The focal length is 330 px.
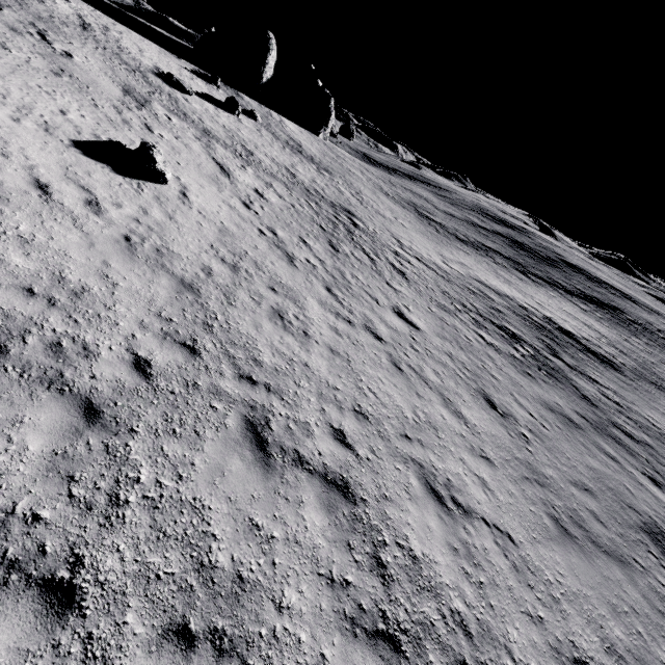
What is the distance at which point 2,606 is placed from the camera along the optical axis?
3217 millimetres

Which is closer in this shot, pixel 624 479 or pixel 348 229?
pixel 624 479

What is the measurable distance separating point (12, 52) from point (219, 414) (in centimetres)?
1697

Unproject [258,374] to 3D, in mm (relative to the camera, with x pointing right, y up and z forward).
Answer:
(-1634, -925, 7312)

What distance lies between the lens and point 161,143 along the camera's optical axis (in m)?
14.5

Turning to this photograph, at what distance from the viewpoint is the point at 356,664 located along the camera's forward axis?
14.2ft

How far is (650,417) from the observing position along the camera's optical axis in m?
18.5

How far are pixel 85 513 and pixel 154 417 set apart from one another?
1.57 meters

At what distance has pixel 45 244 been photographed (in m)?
6.75

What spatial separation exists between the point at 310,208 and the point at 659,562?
20597 mm

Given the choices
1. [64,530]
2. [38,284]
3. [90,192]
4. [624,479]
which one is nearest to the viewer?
[64,530]

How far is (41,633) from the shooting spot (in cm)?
321

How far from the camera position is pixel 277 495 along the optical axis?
5.49 m

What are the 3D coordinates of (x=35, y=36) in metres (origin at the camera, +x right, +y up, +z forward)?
(-13.46, 13.41, 15.09)

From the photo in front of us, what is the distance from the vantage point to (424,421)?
916 cm

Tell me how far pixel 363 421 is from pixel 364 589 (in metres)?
3.40

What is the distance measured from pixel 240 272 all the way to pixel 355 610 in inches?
336

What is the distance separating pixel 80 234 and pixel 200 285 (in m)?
2.72

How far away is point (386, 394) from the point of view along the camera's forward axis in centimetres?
925

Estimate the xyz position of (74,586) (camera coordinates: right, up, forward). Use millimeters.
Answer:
(-2759, -2715, 3553)

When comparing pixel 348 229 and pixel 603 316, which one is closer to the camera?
pixel 348 229

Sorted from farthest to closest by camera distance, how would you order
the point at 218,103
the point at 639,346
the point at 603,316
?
1. the point at 603,316
2. the point at 639,346
3. the point at 218,103

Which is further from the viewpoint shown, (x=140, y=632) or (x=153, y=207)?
(x=153, y=207)
